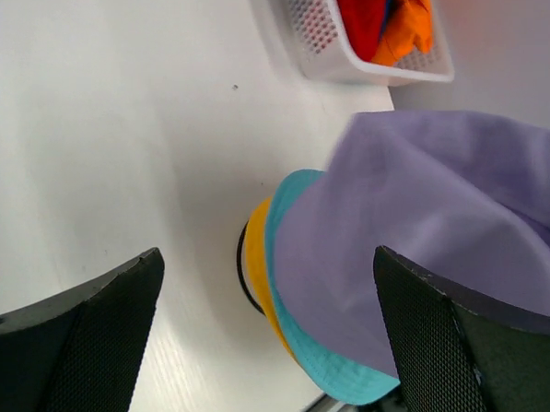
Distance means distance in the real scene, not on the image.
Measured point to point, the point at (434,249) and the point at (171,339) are 26.9 centimeters apart.
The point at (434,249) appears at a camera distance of 16.3 centimeters.
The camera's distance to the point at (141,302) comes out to 12.3 centimeters.
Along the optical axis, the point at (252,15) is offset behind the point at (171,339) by 15.2 centimeters.
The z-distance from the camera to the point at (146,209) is 34.9 centimeters.
